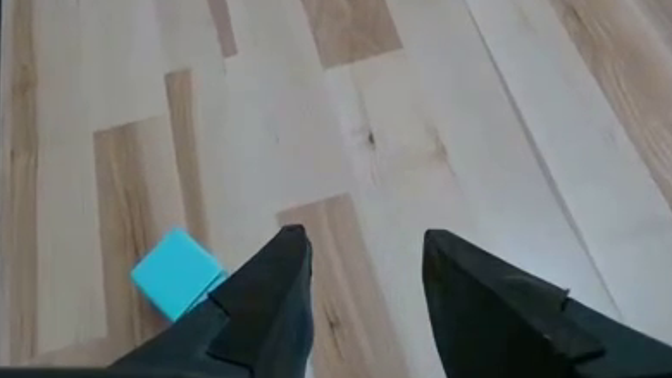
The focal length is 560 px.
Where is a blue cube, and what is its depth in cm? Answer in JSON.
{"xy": [178, 271], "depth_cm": 23.3}
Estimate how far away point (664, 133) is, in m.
0.273
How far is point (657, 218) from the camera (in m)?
0.254
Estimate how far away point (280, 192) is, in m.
0.280
